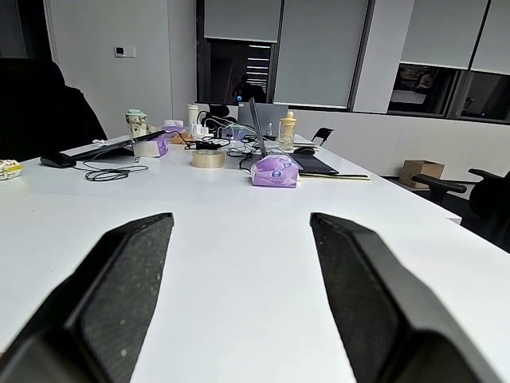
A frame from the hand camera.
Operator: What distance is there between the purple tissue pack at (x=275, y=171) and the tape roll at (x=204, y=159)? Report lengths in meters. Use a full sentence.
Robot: Measured point to point, the purple tissue pack at (x=275, y=171) and the tape roll at (x=204, y=159) are 0.276 meters apart.
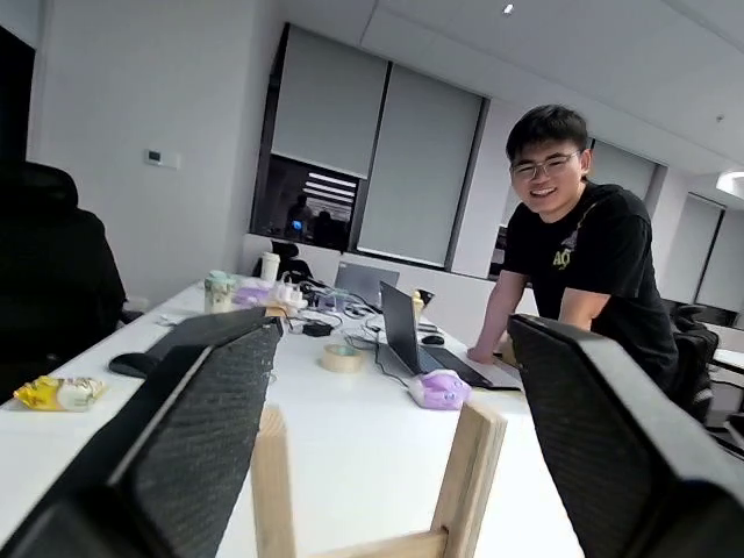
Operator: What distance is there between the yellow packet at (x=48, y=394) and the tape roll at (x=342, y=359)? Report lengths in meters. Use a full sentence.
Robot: Measured point to point, the yellow packet at (x=48, y=394) and the tape roll at (x=342, y=359) are 0.537 meters apart.
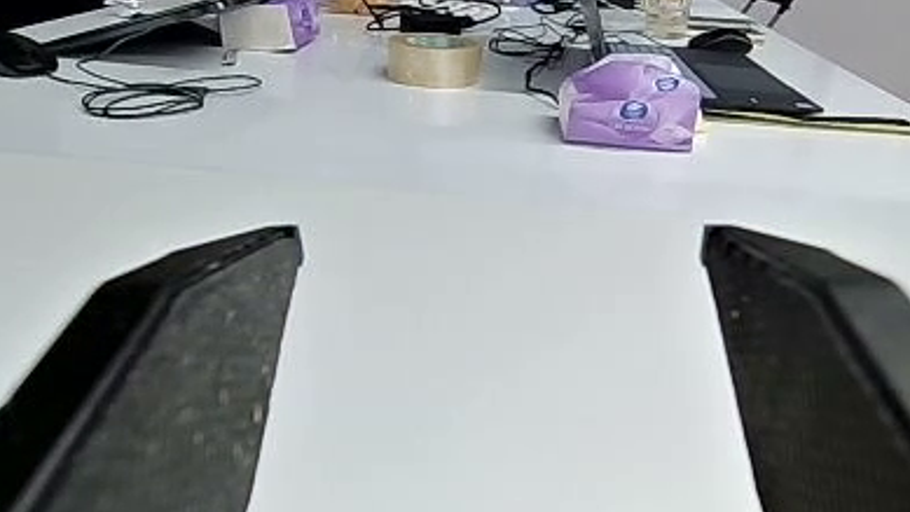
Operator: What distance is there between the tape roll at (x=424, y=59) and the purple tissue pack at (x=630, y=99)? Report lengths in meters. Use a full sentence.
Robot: Measured point to point, the tape roll at (x=424, y=59) and the purple tissue pack at (x=630, y=99) are 0.274 meters apart.
